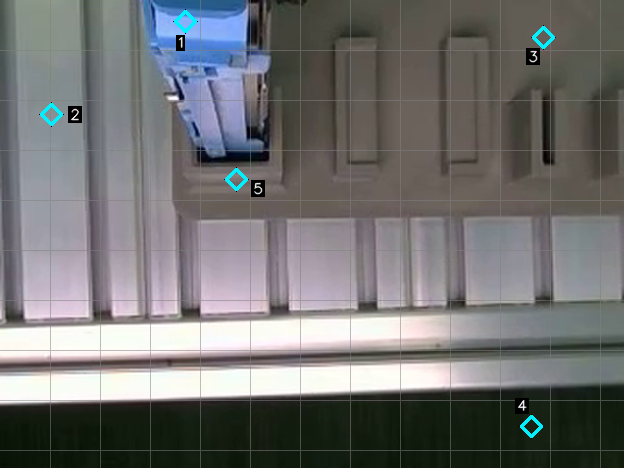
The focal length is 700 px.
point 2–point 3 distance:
22.1cm.
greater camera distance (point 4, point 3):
Point 4.
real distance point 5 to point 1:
16.8cm.
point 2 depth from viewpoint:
31.1cm.
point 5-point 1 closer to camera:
Point 1.
